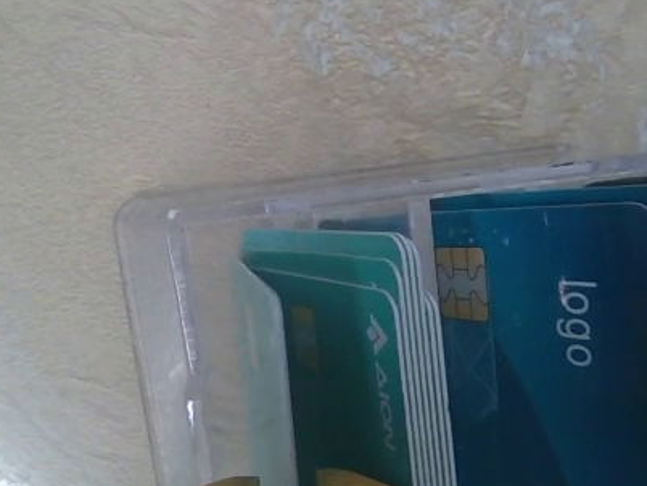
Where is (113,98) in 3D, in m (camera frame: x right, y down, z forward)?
(-0.043, -0.029, 0.127)

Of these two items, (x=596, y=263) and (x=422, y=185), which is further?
(x=422, y=185)

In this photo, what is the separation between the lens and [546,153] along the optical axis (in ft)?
0.449

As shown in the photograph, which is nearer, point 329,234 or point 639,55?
point 329,234

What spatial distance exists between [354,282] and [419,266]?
1.0cm

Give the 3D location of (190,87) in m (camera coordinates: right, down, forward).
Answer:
(-0.027, -0.031, 0.128)

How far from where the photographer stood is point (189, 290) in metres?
0.132

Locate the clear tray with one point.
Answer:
[155,358]

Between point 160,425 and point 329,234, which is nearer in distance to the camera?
point 329,234

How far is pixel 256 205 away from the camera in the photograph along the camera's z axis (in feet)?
0.432

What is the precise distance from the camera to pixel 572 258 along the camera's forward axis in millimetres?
82

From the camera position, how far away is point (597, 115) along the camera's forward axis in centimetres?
13.7

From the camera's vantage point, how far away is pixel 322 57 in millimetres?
130

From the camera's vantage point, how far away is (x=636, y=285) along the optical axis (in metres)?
0.077

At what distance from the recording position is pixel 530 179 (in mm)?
137

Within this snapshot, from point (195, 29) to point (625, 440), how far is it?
0.104 meters

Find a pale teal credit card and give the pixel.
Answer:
(264, 358)

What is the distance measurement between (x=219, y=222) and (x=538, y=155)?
6.8 centimetres
